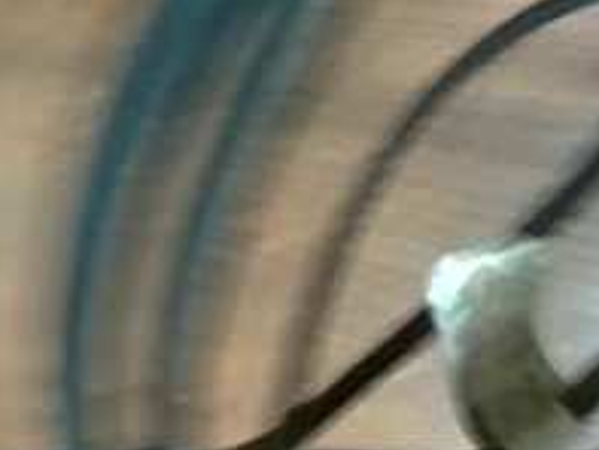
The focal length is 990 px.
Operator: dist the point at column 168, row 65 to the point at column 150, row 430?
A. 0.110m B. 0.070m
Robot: A
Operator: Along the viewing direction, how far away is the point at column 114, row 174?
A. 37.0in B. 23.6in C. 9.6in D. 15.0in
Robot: C
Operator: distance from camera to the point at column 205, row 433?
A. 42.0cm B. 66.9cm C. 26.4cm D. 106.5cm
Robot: C
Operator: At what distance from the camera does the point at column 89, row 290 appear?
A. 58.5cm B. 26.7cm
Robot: B
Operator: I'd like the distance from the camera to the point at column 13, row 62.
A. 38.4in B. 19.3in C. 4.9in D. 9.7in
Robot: D
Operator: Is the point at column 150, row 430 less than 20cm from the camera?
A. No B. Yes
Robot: A
